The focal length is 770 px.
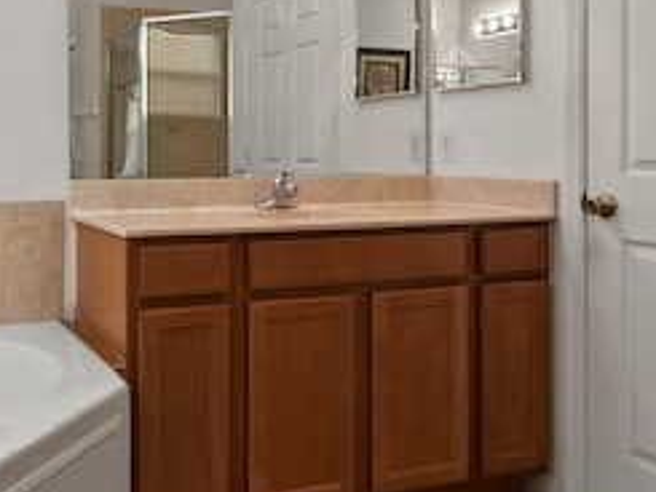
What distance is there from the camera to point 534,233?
247 cm

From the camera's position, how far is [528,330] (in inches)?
98.0

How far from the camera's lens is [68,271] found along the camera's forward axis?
7.33ft

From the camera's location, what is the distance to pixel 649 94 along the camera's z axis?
221 centimetres

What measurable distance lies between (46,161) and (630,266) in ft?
5.36

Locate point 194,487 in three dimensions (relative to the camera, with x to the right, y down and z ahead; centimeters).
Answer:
(-34, 58, 193)

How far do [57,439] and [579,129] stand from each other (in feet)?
5.54

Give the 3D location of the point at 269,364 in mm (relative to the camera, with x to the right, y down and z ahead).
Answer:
(-162, 293, 2014)

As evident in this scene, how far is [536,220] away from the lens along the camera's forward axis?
8.03ft

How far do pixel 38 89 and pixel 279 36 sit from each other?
822mm

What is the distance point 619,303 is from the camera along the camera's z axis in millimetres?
2364

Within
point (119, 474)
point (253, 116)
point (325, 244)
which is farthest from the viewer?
point (253, 116)

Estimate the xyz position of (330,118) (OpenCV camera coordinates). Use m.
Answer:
(0.00, -0.44, 2.65)

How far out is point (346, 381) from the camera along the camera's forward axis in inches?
84.8

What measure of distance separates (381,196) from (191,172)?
718 mm

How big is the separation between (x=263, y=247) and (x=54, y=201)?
0.69 meters

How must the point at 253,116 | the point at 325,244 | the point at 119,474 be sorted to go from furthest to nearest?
the point at 253,116
the point at 325,244
the point at 119,474

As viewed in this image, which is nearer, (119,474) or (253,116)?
(119,474)

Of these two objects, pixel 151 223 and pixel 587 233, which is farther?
pixel 587 233

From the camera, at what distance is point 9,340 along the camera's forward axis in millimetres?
1950

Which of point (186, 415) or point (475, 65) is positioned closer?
point (186, 415)

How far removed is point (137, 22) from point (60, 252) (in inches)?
29.3

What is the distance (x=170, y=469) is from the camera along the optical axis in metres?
1.89
